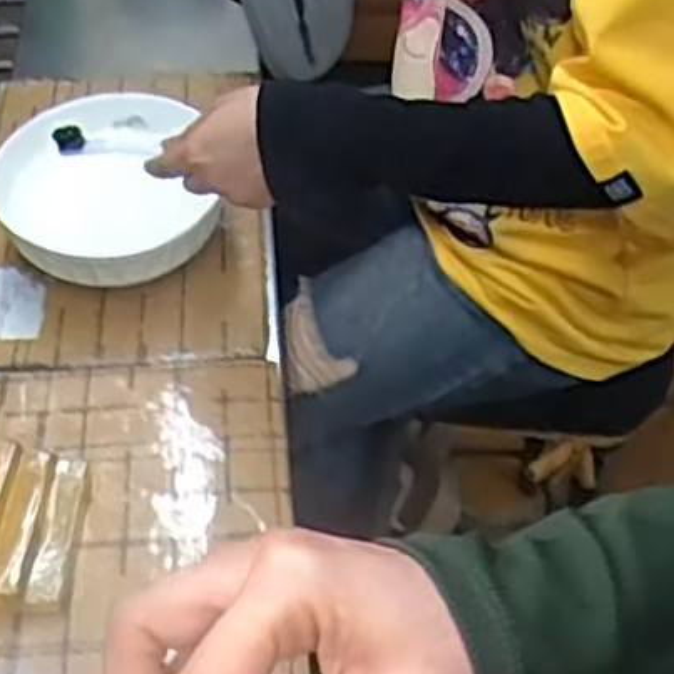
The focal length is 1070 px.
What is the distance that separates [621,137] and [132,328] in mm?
359

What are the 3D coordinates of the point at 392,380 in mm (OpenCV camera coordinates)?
(45, 36, 914)

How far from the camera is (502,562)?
0.299 m

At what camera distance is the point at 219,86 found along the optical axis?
3.218 ft

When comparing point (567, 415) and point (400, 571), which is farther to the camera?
point (567, 415)

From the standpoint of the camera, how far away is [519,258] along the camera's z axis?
87.8 cm

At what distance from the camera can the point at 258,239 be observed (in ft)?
2.741

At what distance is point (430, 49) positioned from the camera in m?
0.894

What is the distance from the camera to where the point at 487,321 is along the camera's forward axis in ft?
2.943

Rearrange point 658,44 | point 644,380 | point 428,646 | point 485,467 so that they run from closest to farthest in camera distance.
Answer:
1. point 428,646
2. point 658,44
3. point 644,380
4. point 485,467

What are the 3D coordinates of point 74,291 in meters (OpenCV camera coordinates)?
(-0.196, -0.033, 0.787)

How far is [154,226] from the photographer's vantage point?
2.741ft

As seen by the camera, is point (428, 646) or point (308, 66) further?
point (308, 66)

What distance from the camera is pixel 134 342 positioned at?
2.514 feet

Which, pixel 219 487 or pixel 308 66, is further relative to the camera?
pixel 308 66

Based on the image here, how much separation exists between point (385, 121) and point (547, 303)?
281mm

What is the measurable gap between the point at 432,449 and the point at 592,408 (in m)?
0.374

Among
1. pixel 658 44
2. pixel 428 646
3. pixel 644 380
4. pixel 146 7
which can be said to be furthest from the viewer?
pixel 146 7

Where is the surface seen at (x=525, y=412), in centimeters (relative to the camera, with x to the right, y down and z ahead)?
(16.9, 6.7, 99.3)

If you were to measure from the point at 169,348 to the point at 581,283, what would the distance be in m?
0.337

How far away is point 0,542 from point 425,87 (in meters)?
0.527

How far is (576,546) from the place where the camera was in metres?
0.311

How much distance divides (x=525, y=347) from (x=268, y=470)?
30.5 cm
